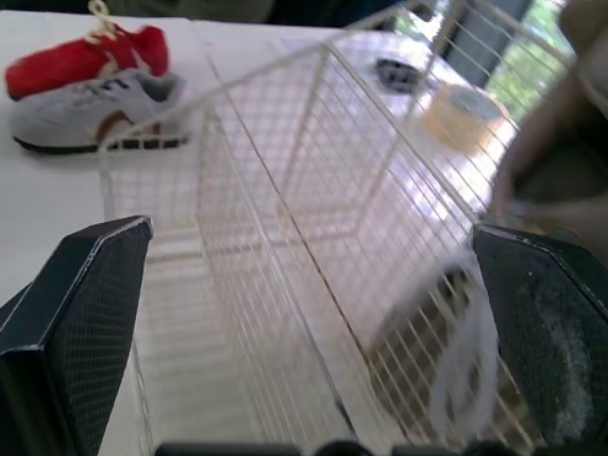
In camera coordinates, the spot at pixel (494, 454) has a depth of 5.3 centimeters.
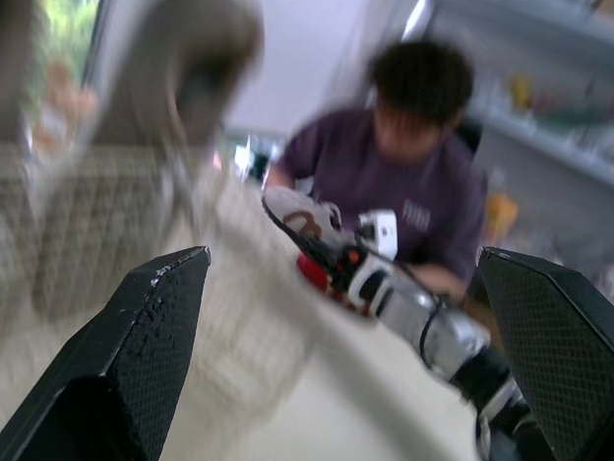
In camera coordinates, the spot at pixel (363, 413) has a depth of 37.3 centimeters.
